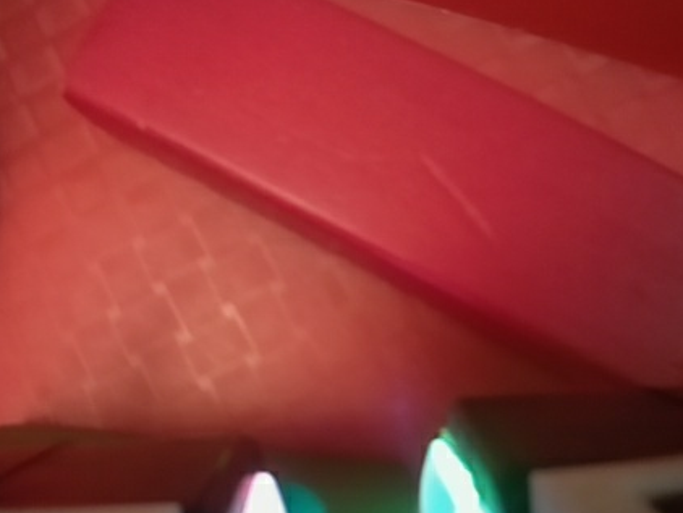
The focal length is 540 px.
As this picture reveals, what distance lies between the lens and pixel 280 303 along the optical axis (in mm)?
81

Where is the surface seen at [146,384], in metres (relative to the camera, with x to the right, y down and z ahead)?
(-0.030, 0.019, 0.080)

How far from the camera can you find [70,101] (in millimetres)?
76

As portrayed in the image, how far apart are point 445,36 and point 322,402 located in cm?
6.1

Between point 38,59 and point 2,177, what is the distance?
0.068 ft

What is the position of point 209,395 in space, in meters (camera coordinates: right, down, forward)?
(-0.020, 0.021, 0.080)

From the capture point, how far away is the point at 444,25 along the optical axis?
8.6 centimetres

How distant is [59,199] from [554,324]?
0.08m

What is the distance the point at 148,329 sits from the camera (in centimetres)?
8.2

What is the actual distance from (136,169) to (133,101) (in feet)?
0.05

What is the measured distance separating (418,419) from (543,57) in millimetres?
60

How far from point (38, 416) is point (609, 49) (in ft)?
0.35

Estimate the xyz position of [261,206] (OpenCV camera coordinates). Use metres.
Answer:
(-0.011, -0.007, 0.077)

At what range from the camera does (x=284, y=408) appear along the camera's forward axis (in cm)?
7.9

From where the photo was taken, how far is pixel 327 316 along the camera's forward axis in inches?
3.18

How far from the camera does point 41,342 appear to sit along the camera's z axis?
8.2 centimetres

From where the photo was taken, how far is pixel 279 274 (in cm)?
8.2

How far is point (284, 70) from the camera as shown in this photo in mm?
72
